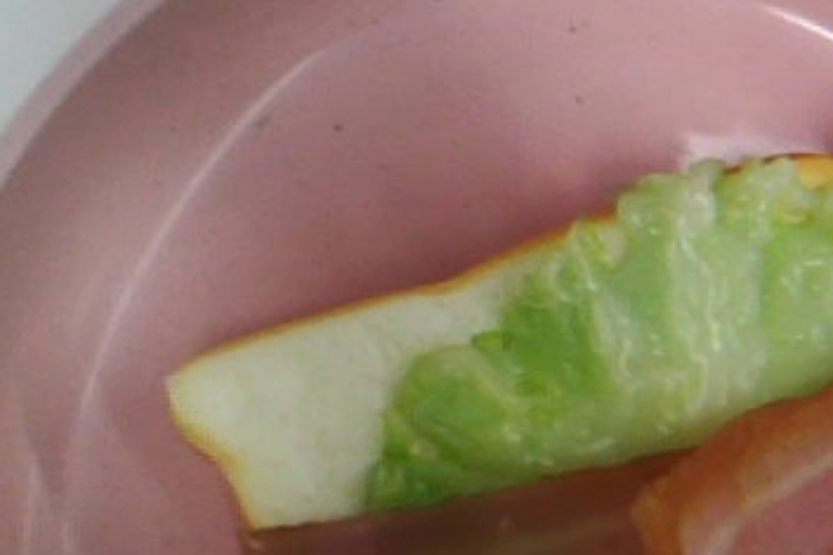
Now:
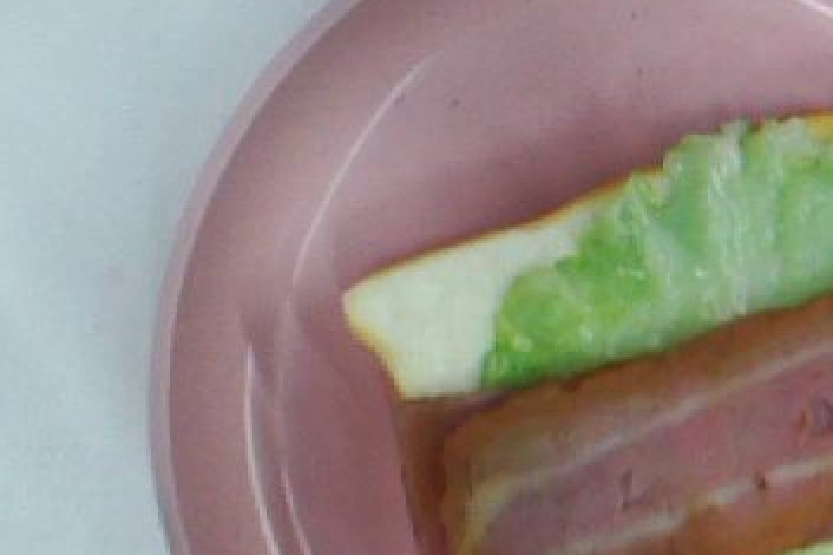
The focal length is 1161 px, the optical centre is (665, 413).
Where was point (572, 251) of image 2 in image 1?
[494, 323]
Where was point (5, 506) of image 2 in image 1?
out of view
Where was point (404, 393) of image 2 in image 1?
[254, 518]
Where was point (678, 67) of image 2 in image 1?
[628, 98]
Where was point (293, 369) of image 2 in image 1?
[92, 486]
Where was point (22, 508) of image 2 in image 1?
out of view
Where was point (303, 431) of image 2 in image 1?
out of view
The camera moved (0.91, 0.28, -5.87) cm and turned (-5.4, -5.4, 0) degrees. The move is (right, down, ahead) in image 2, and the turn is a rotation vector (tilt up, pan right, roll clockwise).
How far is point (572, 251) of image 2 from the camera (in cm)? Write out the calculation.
Same point in image 1: (494, 323)
Lens distortion: small
Without the rotation = (494, 323) rotated by (5.4, 5.4, 0) degrees = (603, 213)
Shift in y = 213 - 251 = -38 px
Pixels from centre = 213 - 413 = -200 px
Depth = (focal length × move down - pixels from centre × move ahead) / shift = (1161 × 0.28 - (-200) × (-5.87)) / (-38) = (325.08 - 1174) / (-38) = -848.92 / (-38) = 22.3 cm
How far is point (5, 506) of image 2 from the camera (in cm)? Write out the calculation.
Same point in image 1: out of view, so can't triangulate
Depth ≈ 22.8 cm
